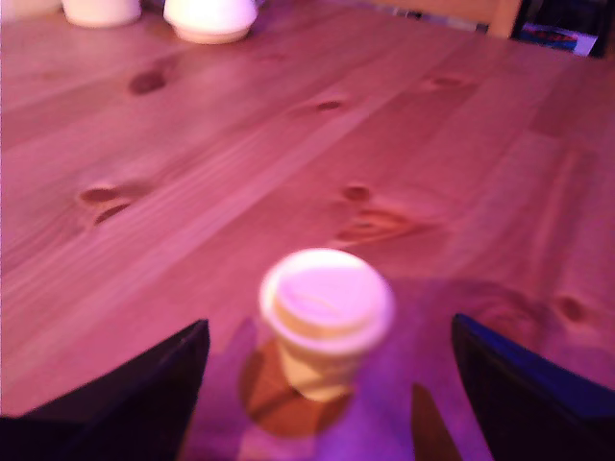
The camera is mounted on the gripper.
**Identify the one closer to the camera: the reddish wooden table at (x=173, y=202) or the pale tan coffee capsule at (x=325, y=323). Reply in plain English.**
Between the pale tan coffee capsule at (x=325, y=323) and the reddish wooden table at (x=173, y=202), the nearer to the camera turns out to be the pale tan coffee capsule.

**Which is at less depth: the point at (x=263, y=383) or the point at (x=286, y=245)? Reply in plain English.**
In the comparison between the point at (x=263, y=383) and the point at (x=286, y=245), the closer to the camera is the point at (x=263, y=383).

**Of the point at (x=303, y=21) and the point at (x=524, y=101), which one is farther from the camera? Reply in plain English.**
Of the two, the point at (x=524, y=101) and the point at (x=303, y=21), the farther is the point at (x=303, y=21).

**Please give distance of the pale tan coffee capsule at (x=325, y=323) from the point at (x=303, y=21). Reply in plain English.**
distance from the pale tan coffee capsule at (x=325, y=323) to the point at (x=303, y=21) is roughly 41.9 cm

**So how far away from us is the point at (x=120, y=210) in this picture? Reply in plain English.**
The photo places the point at (x=120, y=210) at a depth of 20.5 cm.

